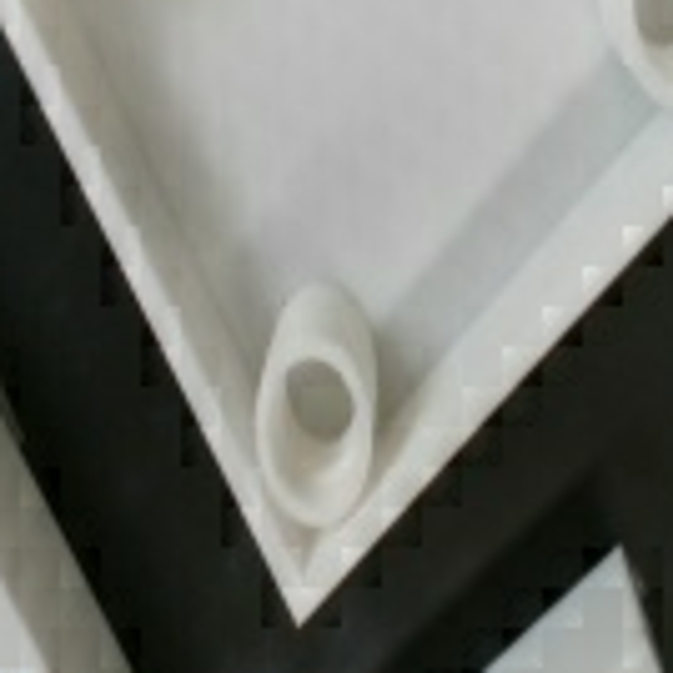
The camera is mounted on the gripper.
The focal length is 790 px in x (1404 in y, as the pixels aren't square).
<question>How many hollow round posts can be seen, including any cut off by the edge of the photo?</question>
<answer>Two hollow posts</answer>
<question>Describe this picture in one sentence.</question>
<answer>A blurry close-up shows the pointed corner of a white, raised-edged piece with a hollow round post inside it, against a dark background with parts of other pale pieces at the bottom.</answer>
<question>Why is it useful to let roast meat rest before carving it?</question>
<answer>Resting helps the meat hold on to more of its juices when it is cut.</answer>
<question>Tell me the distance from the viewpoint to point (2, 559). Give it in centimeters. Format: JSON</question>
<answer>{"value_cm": 24.3}</answer>
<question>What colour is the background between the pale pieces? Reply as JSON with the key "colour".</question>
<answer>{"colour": "black"}</answer>
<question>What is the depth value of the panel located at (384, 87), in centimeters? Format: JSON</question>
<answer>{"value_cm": 22.6}</answer>
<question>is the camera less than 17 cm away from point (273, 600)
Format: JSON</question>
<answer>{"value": false}</answer>
